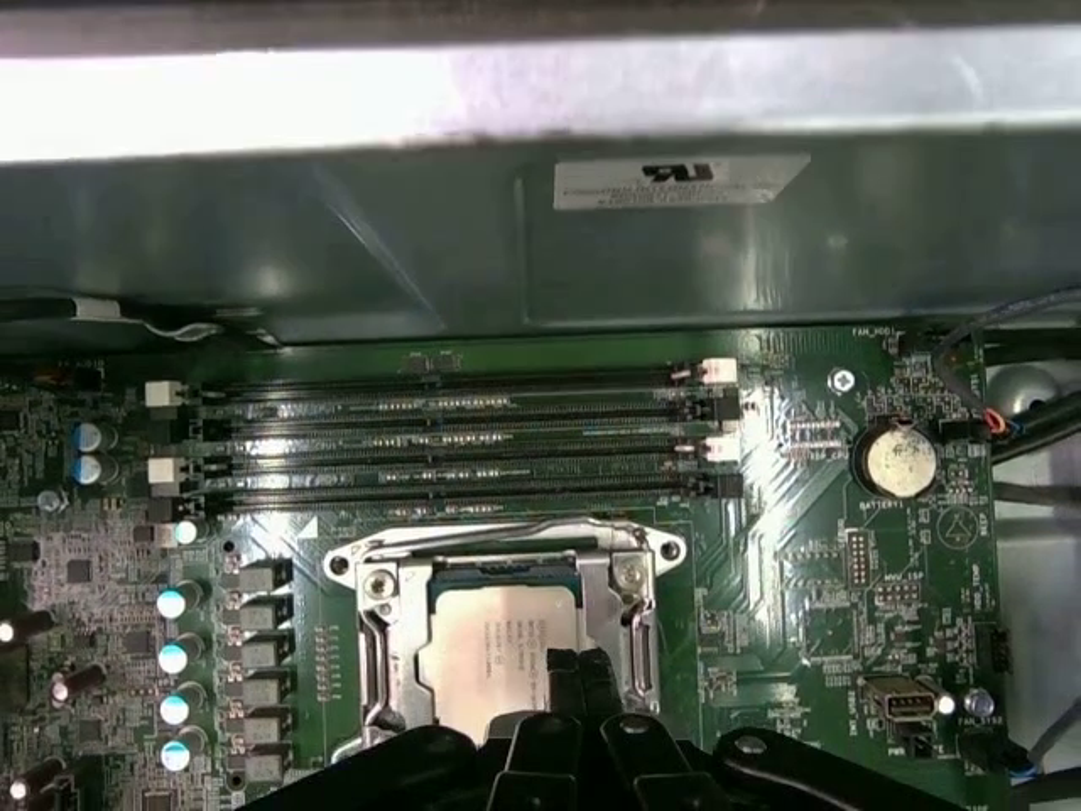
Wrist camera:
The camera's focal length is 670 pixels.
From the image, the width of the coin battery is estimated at 2 cm.
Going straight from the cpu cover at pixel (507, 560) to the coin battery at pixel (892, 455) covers 11 cm.
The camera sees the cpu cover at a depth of 18 cm.
